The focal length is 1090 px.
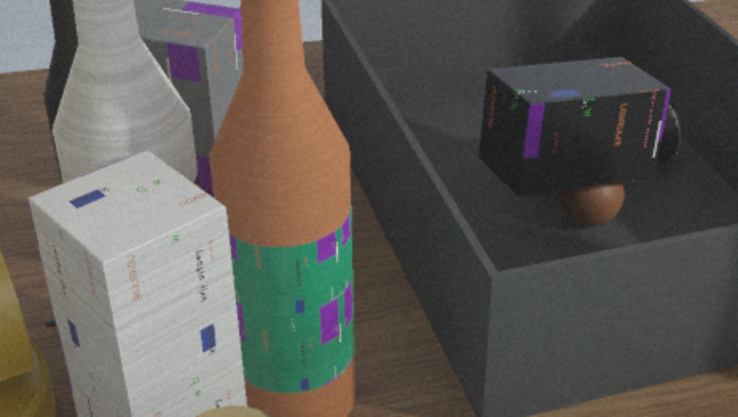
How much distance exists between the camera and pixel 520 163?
766 millimetres

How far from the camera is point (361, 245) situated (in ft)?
2.750

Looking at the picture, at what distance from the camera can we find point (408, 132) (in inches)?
29.28

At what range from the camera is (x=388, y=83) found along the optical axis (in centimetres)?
99.0

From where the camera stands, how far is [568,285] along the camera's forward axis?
63.4 cm

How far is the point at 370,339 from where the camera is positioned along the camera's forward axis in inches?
29.59

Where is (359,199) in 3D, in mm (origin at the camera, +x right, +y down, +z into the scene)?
(-8, -7, 888)

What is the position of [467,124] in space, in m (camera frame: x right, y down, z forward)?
(0.089, -0.075, 0.977)

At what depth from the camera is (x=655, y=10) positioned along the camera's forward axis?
964 millimetres

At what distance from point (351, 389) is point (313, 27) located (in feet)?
7.704

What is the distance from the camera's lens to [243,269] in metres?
0.609

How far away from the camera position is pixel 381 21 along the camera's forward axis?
3.123 ft

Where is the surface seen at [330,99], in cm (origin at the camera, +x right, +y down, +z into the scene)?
(-3.3, -9.6, 96.1)
